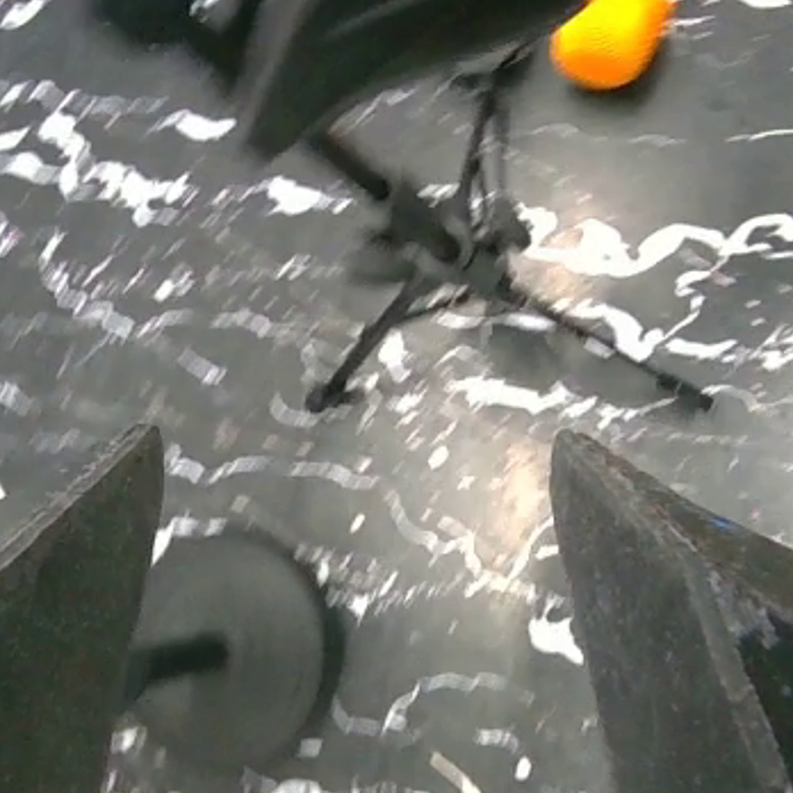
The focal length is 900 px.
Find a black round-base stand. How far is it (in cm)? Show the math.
Location: (235, 627)
Opposite edges: (205, 771), (258, 533)
Size in the image = √((258 − 205)² + (771 − 533)²) = 244 px
Actual size ≈ 10.9 cm
Depth = focal length × actual size ÷ size in the image = 900 × 10.9 ÷ 244 = 40.2 cm
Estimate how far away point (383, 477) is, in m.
0.421
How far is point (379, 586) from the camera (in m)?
0.411
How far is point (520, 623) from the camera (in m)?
0.389
